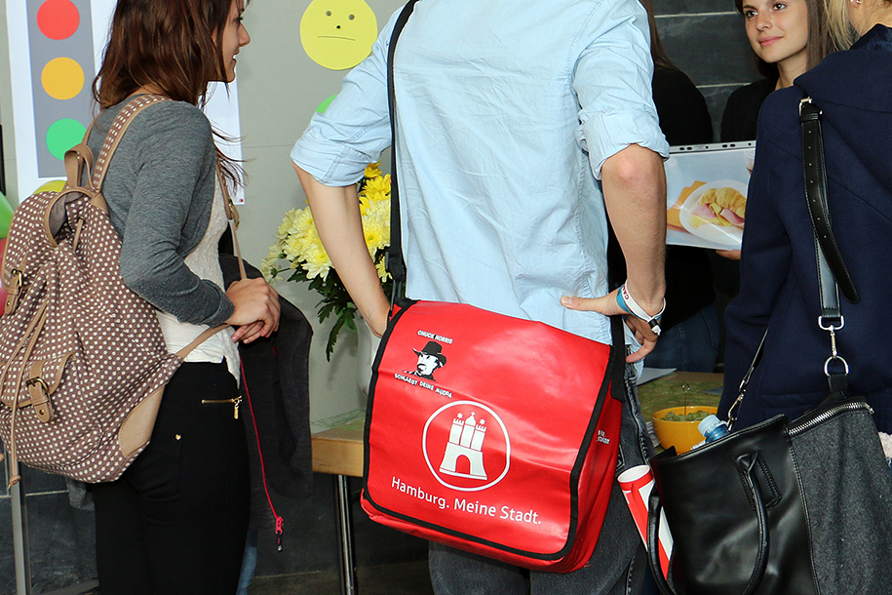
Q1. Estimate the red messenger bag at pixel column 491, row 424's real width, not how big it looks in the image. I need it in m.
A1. 0.386

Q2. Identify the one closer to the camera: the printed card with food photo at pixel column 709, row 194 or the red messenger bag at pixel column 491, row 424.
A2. red messenger bag

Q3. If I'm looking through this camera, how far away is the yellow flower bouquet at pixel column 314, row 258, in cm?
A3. 233.0

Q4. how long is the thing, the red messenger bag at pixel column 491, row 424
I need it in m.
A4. 0.734

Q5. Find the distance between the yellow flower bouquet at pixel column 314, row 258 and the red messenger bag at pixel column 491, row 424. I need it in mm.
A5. 770

